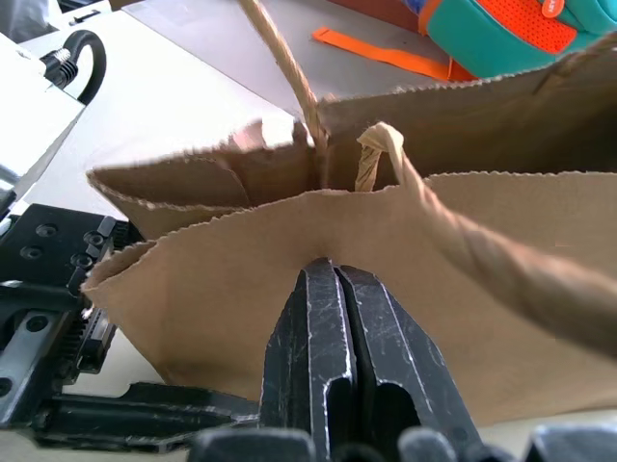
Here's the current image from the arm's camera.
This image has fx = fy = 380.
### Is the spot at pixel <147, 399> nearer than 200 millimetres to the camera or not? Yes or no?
yes

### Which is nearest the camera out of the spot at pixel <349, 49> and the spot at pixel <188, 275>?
the spot at pixel <188, 275>

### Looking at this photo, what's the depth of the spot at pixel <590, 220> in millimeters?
100 millimetres

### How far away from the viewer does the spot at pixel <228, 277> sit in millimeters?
106 millimetres

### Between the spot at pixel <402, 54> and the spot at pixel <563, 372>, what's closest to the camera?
the spot at pixel <563, 372>

